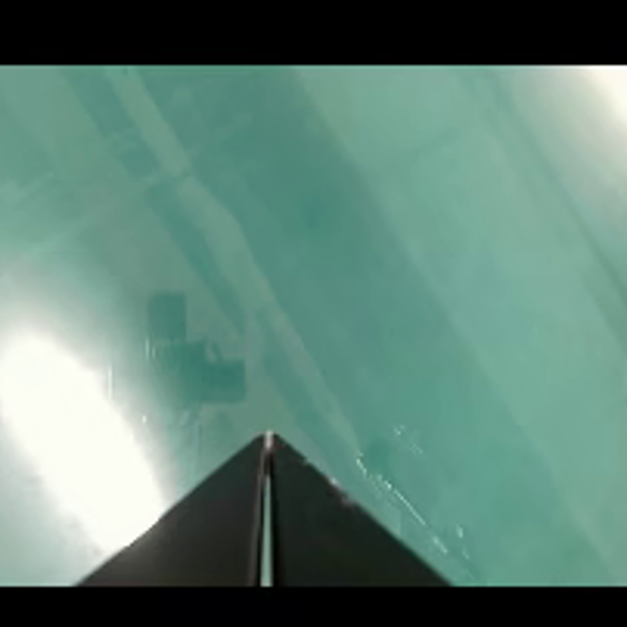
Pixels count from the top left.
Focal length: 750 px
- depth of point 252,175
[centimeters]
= 42.1
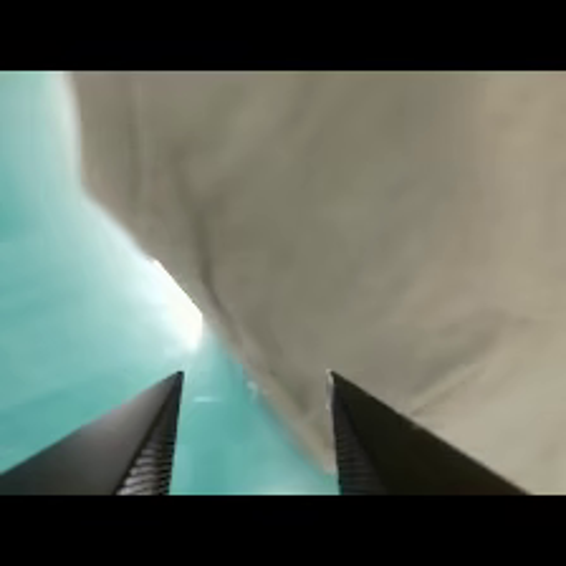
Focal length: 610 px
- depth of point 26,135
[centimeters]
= 25.0
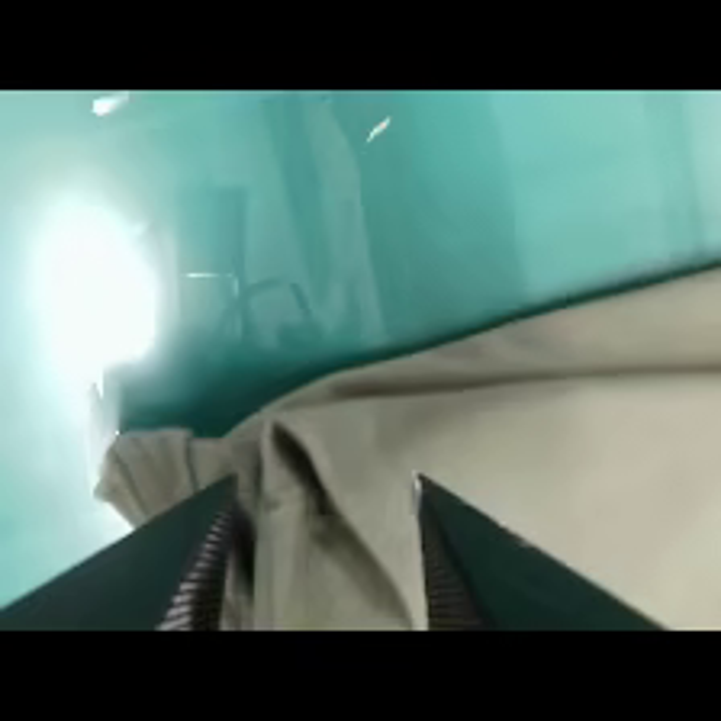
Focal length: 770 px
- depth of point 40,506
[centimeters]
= 25.8
